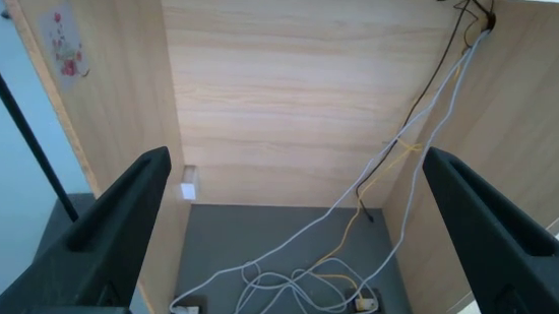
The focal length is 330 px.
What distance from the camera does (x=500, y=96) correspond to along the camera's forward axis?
0.753 m

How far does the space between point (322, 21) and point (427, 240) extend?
666mm

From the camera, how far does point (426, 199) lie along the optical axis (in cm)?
100.5

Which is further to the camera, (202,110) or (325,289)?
(325,289)

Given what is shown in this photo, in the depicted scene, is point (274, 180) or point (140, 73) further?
point (274, 180)

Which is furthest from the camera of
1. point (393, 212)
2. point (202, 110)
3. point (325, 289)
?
point (393, 212)

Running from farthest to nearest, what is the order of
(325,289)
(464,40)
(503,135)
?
(325,289)
(464,40)
(503,135)

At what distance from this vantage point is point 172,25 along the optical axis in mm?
796

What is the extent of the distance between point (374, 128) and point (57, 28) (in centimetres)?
83.8

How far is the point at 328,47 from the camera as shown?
0.850 meters

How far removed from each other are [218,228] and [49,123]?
0.748 metres

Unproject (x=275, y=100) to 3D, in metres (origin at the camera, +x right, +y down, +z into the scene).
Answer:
(-0.008, -0.150, 0.944)

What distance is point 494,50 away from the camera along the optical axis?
77.9 centimetres

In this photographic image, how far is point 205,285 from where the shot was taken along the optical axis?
1.032 metres

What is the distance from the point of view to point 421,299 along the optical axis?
39.61 inches

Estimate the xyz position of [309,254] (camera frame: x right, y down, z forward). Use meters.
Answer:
(0.101, 0.326, 1.128)

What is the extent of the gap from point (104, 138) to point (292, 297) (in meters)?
0.765

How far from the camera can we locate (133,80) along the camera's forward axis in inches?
23.94

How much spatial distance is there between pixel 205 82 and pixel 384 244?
79.5cm

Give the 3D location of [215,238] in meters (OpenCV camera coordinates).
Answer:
(-0.209, 0.275, 1.137)

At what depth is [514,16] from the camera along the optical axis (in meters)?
0.731

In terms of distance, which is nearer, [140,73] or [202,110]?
[140,73]

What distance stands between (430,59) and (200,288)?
2.953ft
